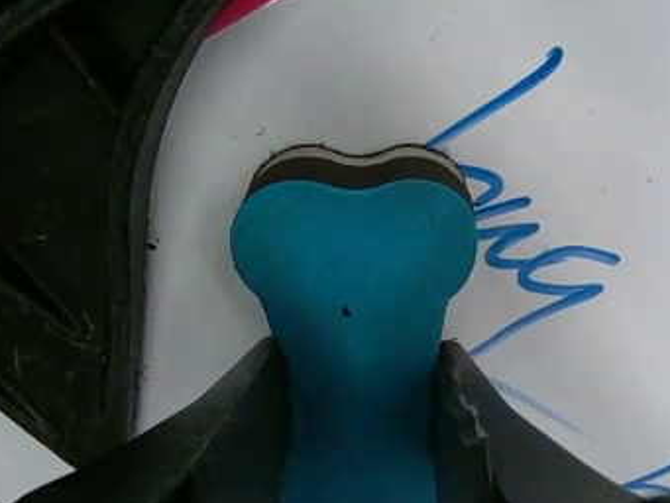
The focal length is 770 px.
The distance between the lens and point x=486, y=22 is 12.7 centimeters.
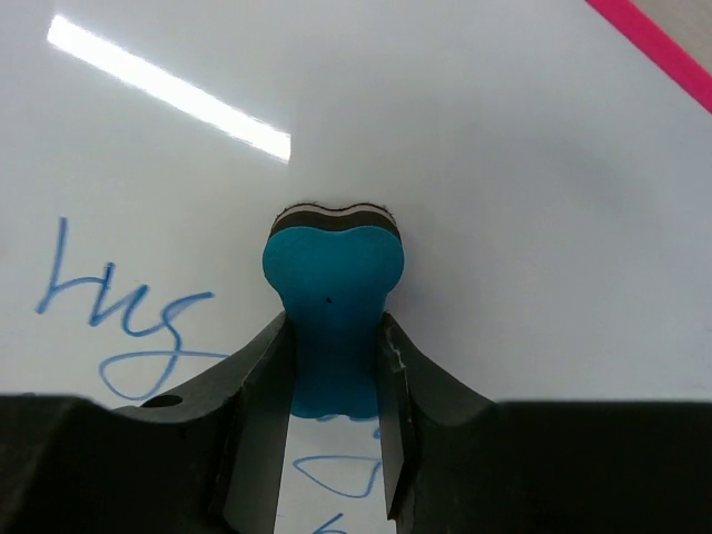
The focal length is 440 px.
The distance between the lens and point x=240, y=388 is 8.1 centimeters.
